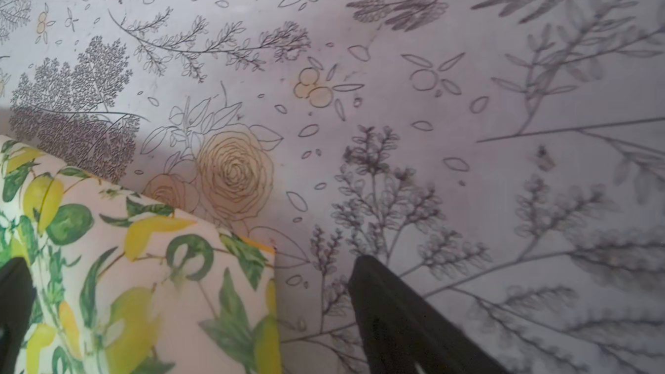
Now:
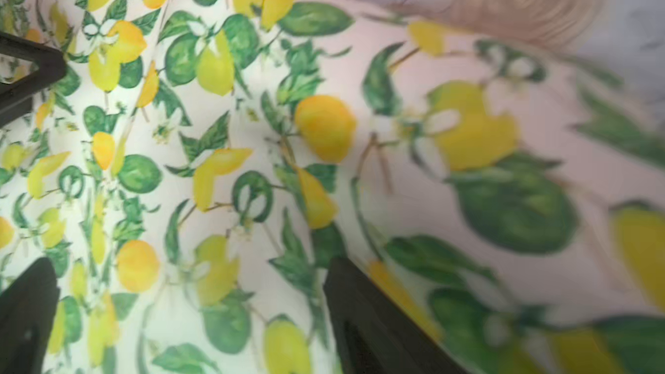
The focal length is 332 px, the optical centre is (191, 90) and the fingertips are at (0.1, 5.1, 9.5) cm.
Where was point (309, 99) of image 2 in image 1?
[62, 303]
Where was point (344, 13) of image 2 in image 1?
[89, 215]
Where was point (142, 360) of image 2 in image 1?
out of view
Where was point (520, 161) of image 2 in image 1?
[145, 370]
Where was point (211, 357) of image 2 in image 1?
out of view
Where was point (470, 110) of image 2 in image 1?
[134, 319]
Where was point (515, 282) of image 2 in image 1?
out of view
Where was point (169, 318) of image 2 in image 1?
out of view
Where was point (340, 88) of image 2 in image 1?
[71, 298]
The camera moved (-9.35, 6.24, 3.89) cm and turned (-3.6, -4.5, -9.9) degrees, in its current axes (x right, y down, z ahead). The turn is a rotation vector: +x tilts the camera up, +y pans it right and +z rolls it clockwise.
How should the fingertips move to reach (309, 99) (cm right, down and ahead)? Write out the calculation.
In image 1: (62, 303)
Lens distortion: small
Without the rotation = (62, 303) rotated by (3.6, 4.5, 9.9) degrees = (65, 248)
Disparity in x = 65 - 309 = -244 px
Pixels from centre = 65 - 191 = -126 px
Depth = (focal length × move right - pixels from centre × move ahead) / disparity = (332 × (-9.35) - (-126) × 3.89) / (-244) = (-3104.2 - (-490.14)) / (-244) = -2614.06 / (-244) = 10.7 cm
Right of the camera = (x - centre x) × depth / focal length = (309 - 191) × 10.7 / 332 = 3.8 cm
Down from the camera = (y - centre y) × depth / focal length = (99 - 90) × 10.7 / 332 = 0.3 cm
From the fingertips = (right, down, depth) - fingertips = (3.8, 0.3, 10.7) - (0.1, 5.1, 9.5) = (3.7, -4.8, 1.2) cm
If I closed now, would that point be between the fingertips? no
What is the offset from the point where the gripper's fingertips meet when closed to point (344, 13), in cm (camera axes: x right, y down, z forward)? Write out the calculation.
In image 1: (89, 215)
Lens distortion: small
Without the rotation = (89, 215) rotated by (3.6, 4.5, 9.9) degrees = (101, 173)
Disparity in x = 101 - 344 = -243 px
Pixels from centre = 101 - 191 = -90 px
Depth = (focal length × move right - pixels from centre × move ahead) / disparity = (332 × (-9.35) - (-90) × 3.89) / (-243) = (-3104.2 - (-350.1)) / (-243) = -2754.1 / (-243) = 11.3 cm
Right of the camera ≈ 5.2 cm
Down from the camera ≈ -2.4 cm
From the fingertips = (right, down, depth) - fingertips = (5.2, -2.4, 11.3) - (0.1, 5.1, 9.5) = (5.1, -7.5, 1.8) cm
If I closed now, would that point be between the fingertips? no
